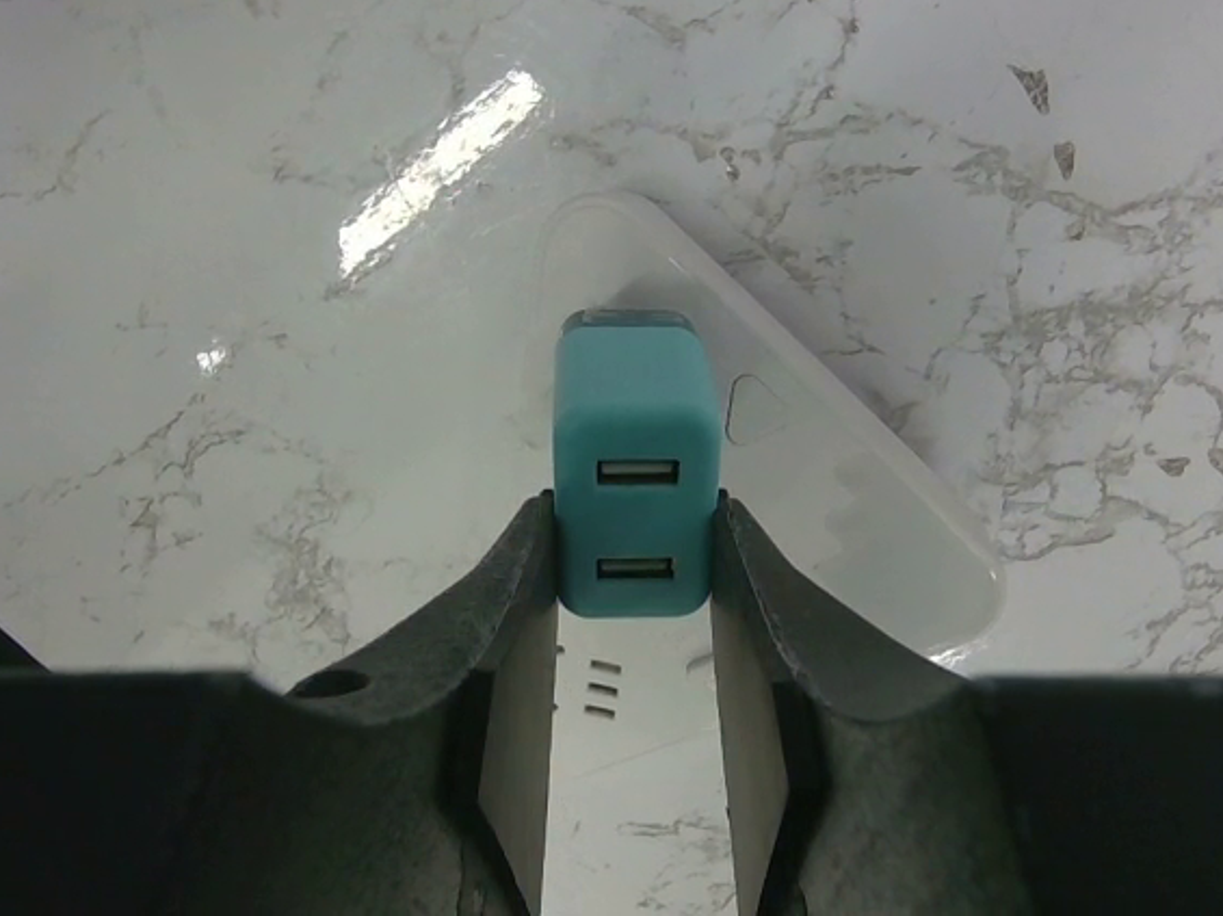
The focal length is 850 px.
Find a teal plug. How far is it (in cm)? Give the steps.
Location: (635, 445)
Edge pixels: (555, 463), (719, 463)
Size in pixels = 719 - 555 = 164 px
True size ≈ 2.6 cm
Depth = focal length × true size / size in pixels = 850 × 2.6 / 164 = 13.5 cm
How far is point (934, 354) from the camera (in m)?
0.23
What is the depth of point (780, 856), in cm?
6.6
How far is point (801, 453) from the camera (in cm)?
22.1
